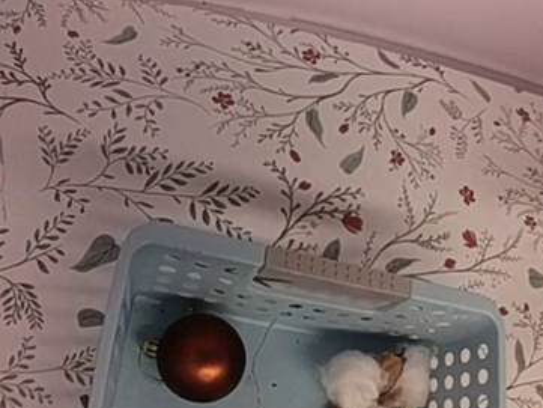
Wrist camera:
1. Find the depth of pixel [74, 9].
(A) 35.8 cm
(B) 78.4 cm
A
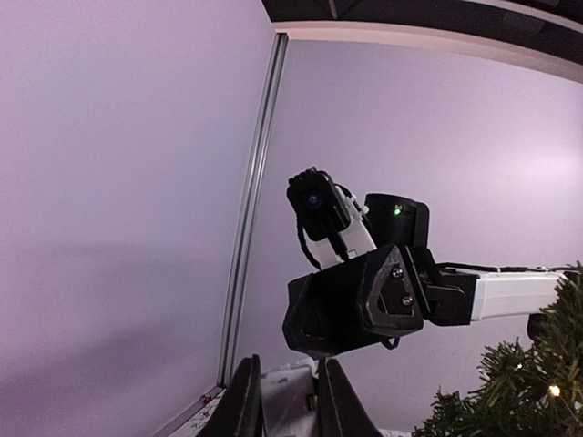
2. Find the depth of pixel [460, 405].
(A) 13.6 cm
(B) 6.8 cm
A
